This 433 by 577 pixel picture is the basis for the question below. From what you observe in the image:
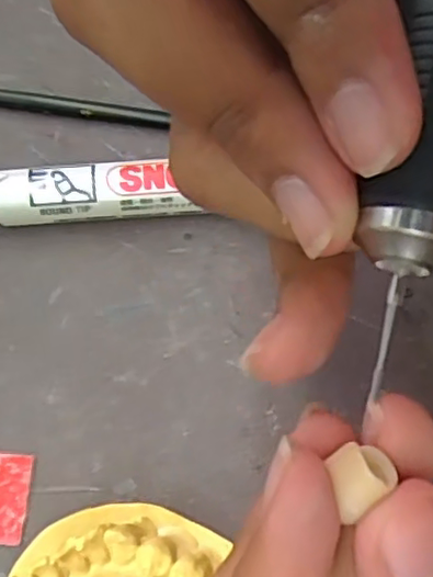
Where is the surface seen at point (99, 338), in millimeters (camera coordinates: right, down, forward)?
(-31, 13, 177)

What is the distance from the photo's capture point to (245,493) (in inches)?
6.40

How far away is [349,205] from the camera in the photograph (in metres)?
0.089

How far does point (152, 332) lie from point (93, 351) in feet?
0.053

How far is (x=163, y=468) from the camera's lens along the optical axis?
0.165 meters

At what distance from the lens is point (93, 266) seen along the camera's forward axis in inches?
7.23

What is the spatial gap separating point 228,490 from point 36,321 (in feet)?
0.216

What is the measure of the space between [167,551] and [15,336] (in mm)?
72

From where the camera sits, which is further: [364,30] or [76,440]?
[76,440]

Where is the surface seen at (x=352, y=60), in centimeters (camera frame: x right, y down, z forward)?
(1.6, -2.7, 8.2)

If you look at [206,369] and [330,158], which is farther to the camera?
[206,369]

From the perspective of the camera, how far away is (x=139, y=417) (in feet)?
0.554

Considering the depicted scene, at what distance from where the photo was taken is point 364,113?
8.3 centimetres

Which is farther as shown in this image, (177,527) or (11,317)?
(11,317)

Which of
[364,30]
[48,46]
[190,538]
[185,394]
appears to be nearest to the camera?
[364,30]

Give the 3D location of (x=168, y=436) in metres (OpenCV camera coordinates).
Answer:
(-0.012, 0.036, 0.167)

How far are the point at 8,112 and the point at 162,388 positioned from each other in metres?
0.098

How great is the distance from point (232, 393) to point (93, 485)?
0.041m

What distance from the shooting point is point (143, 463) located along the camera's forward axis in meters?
0.165

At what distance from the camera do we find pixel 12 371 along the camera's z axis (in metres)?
0.173

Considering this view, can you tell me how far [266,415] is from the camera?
0.170 meters

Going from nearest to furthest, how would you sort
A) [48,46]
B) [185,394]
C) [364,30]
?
1. [364,30]
2. [185,394]
3. [48,46]
